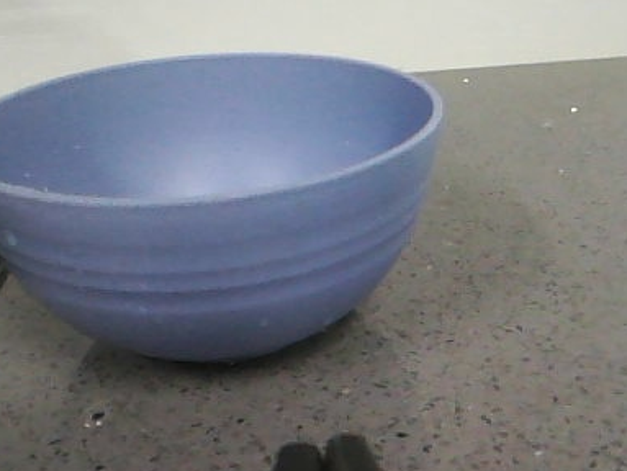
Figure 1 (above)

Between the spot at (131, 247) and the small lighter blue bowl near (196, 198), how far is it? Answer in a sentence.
The small lighter blue bowl near (196, 198) and the spot at (131, 247) are 2.0 cm apart.

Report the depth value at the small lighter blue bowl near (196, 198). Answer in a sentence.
The photo places the small lighter blue bowl near (196, 198) at a depth of 19.3 cm.

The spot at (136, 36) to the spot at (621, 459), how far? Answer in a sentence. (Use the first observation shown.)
As the crow flies, the spot at (136, 36) to the spot at (621, 459) is 45.3 cm.

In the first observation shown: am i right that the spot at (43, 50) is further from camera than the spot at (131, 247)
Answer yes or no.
Yes

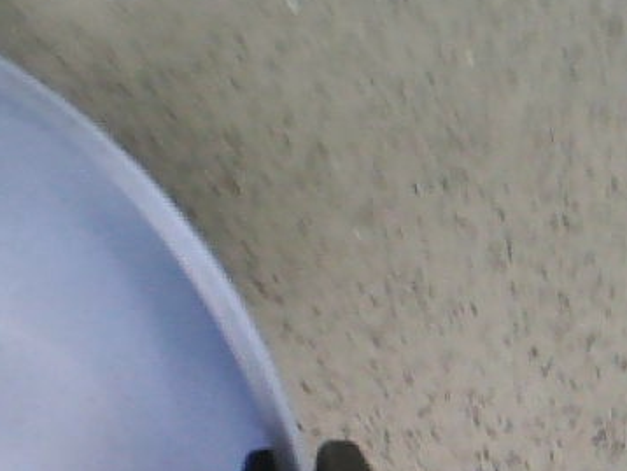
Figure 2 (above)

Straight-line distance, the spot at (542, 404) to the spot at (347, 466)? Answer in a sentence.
The straight-line distance between the spot at (542, 404) and the spot at (347, 466) is 17.3 cm.

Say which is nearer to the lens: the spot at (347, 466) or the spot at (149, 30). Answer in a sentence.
Looking at the spot at (347, 466) and the spot at (149, 30), what sits nearer the lens is the spot at (347, 466).

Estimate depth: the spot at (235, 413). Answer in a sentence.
In camera coordinates, the spot at (235, 413) has a depth of 13.6 cm.

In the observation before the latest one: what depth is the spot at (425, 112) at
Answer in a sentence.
The spot at (425, 112) lies at roughly 26.5 cm from the camera.

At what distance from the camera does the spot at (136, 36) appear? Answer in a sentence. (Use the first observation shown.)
The distance from the camera to the spot at (136, 36) comes out to 56.4 cm.

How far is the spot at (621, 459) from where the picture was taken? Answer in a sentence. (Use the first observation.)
Relative to the camera, the spot at (621, 459) sits at a depth of 20.9 cm.

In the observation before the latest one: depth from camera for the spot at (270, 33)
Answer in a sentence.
Relative to the camera, the spot at (270, 33) sits at a depth of 57.6 cm.

